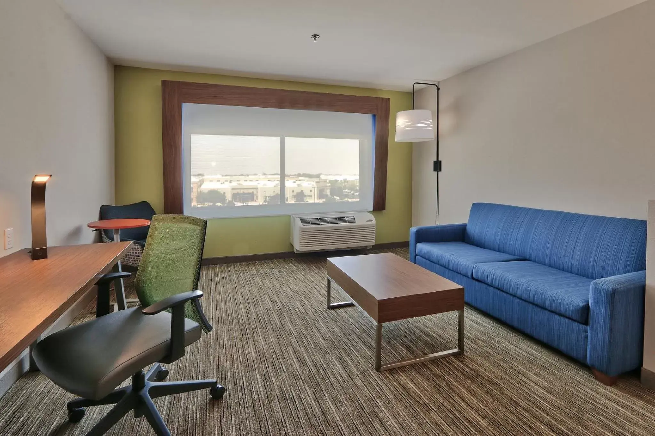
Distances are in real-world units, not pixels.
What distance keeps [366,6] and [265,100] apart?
2.14 meters

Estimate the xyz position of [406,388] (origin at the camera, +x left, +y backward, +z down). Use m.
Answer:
(-0.44, -1.97, 0.95)

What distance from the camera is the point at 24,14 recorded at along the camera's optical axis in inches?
86.5

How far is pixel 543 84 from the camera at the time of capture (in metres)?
3.38

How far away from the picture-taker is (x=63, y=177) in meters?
2.81

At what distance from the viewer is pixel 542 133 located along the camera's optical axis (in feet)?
11.2

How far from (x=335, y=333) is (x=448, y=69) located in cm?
345

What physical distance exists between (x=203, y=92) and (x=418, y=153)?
3107mm

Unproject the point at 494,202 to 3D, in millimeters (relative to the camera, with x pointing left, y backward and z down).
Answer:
(-1906, -4035, -175)

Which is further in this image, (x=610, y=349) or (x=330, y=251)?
(x=330, y=251)

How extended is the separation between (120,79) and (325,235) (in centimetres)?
306

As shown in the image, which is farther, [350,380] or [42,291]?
[350,380]

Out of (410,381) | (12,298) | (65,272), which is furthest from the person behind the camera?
(410,381)

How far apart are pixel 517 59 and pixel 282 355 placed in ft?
12.0

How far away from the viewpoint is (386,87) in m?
5.12

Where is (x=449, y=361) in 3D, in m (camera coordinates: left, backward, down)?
(-0.77, -2.25, 0.91)

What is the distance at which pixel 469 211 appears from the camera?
4434 mm

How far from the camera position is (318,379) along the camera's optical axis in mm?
2049

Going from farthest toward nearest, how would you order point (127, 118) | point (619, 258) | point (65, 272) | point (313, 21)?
point (127, 118)
point (313, 21)
point (619, 258)
point (65, 272)

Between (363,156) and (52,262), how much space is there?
4.16 meters

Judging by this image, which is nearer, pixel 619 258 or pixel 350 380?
pixel 350 380

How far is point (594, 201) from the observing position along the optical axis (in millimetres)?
2998

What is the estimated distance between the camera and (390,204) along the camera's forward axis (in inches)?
215
